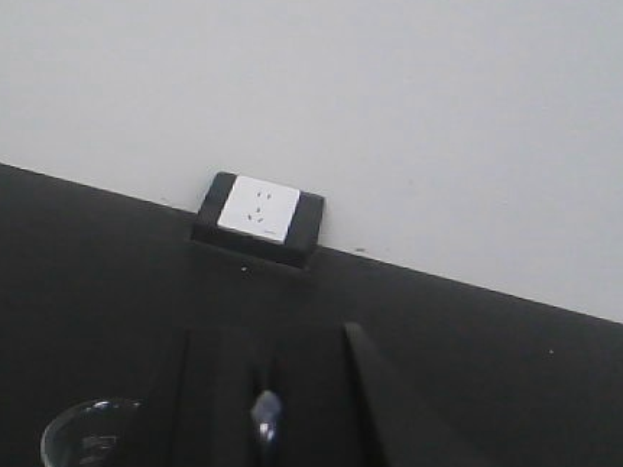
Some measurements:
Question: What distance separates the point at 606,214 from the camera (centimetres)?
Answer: 84.1

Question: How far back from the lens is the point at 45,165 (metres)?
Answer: 0.953

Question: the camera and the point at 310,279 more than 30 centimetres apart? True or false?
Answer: true

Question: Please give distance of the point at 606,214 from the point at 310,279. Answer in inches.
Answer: 13.6

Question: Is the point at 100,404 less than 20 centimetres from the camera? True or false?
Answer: false

